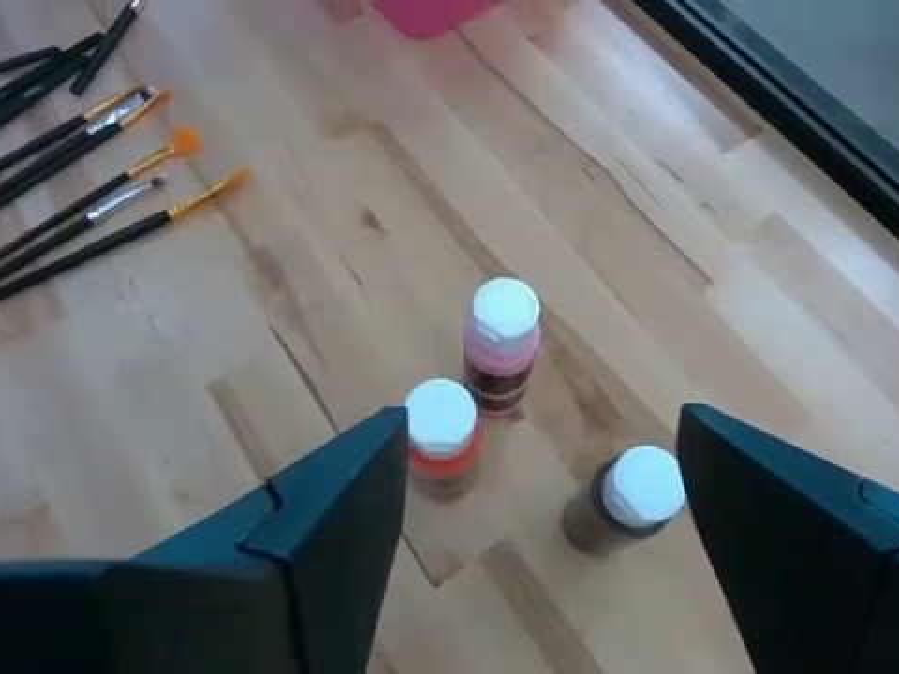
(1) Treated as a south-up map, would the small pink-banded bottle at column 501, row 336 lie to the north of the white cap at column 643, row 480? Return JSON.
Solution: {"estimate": "no"}
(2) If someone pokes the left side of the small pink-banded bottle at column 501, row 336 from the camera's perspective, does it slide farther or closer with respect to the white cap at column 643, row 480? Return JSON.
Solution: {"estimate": "closer"}
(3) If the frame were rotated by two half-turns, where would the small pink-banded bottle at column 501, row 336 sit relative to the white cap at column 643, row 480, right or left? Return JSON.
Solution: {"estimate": "left"}
